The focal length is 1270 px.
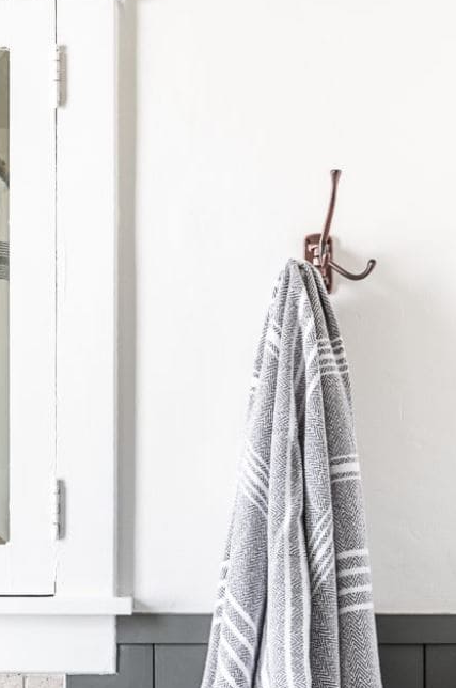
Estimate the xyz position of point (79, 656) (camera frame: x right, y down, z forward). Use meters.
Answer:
(-0.19, 0.39, 1.56)

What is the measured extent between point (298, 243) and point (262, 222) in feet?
0.17

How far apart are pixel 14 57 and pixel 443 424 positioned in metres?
0.72

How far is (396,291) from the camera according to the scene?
5.45 feet

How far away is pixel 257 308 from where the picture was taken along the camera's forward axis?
164cm

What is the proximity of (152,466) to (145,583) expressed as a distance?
0.50 feet

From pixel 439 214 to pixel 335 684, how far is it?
24.4 inches

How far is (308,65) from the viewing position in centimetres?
169

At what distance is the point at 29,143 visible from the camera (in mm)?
1638

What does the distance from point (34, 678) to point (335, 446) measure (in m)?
0.48

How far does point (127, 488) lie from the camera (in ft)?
5.29

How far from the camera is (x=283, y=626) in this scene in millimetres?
1408

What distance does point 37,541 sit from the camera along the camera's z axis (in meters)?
1.57

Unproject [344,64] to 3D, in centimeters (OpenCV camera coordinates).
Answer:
(15, -35, 170)

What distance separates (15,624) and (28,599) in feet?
0.13

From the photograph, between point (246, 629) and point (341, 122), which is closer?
point (246, 629)

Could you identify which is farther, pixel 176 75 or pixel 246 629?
pixel 176 75

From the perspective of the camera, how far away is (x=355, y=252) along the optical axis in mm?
1661

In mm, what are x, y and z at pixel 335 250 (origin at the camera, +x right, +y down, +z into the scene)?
(136, -115, 1658)

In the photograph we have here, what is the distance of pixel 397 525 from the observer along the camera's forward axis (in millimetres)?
1626
